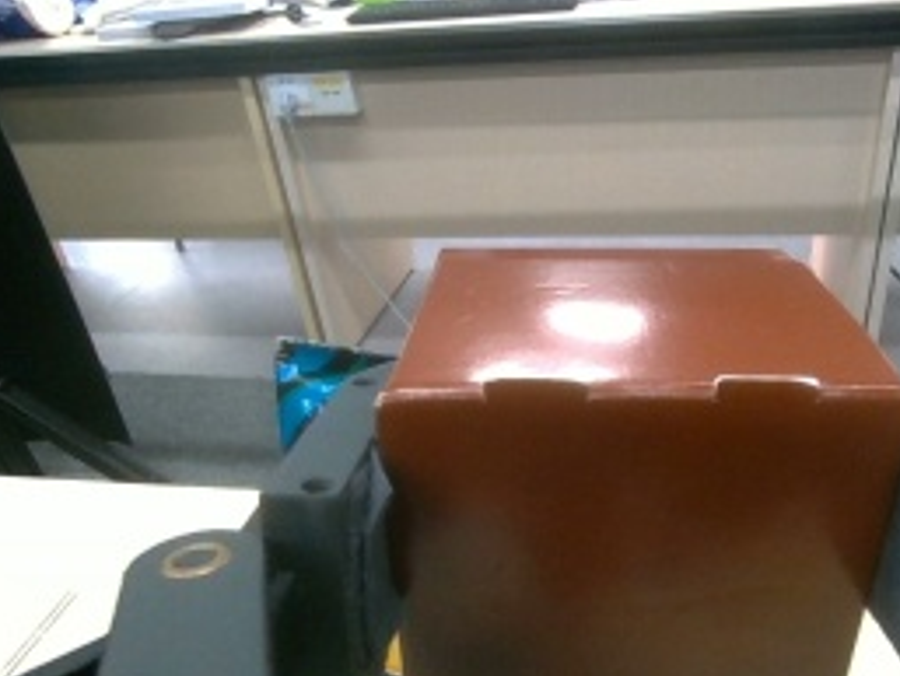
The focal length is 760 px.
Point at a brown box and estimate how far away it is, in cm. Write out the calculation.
Position in the image: (646, 404)
Opposite edges: (397, 514), (887, 514)
Size in the image = 887 - 397 = 490 px
True size: about 5.3 cm
Distance = focal length * true size / size in the image = 760 * 5.3 / 490 = 8.2 cm
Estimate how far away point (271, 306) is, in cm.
207.5
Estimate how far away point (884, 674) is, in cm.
32.5
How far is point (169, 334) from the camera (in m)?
1.977
